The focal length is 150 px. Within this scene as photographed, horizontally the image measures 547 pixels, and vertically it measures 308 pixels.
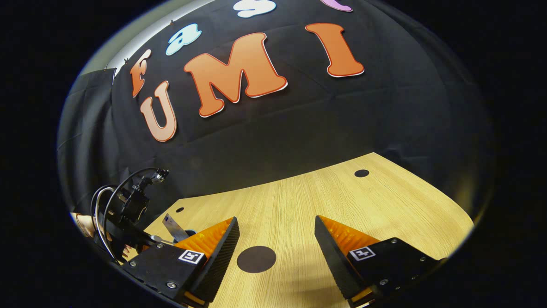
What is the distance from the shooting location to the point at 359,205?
0.950 feet

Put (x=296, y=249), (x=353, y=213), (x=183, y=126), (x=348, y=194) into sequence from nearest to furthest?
(x=296, y=249)
(x=353, y=213)
(x=348, y=194)
(x=183, y=126)

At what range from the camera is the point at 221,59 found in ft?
1.360

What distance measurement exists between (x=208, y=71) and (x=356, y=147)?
65.6 centimetres

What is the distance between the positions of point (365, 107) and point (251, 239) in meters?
0.585

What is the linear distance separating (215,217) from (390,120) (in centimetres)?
77.3

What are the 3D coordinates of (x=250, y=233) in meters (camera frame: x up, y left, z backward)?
(-0.228, 0.057, -0.322)

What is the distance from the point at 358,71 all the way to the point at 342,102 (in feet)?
0.509

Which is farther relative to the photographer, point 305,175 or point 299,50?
point 305,175

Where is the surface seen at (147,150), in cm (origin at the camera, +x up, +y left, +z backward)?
(2.8, 74.7, -64.2)

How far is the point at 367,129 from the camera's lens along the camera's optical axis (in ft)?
1.535

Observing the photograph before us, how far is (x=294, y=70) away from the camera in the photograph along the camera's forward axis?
0.415 meters

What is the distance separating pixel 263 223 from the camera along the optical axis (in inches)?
13.86

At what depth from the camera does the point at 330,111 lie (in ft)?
1.523

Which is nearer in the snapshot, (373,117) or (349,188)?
(349,188)

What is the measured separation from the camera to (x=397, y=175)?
0.315 metres

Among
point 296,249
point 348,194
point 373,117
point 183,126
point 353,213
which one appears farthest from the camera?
point 183,126

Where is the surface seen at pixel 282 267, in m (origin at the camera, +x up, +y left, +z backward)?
(-0.236, -0.016, -0.193)

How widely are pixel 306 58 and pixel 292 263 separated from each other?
627 millimetres

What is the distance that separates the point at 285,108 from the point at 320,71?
0.644 ft

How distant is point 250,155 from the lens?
0.574 meters

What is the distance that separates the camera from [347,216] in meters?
0.272

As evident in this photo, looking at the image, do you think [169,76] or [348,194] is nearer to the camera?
[348,194]
